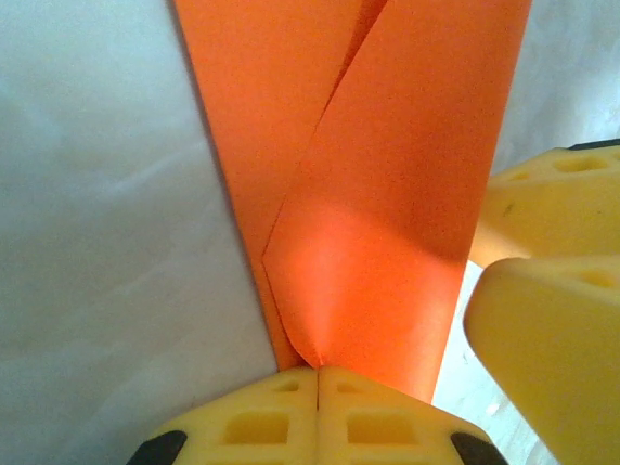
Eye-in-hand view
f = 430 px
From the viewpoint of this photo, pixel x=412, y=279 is 9 centimetres away.
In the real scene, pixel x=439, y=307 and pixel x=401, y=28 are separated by 6 centimetres, point to point.
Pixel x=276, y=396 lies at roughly 8 centimetres from the camera.
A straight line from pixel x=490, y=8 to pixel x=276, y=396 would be 8 centimetres long.
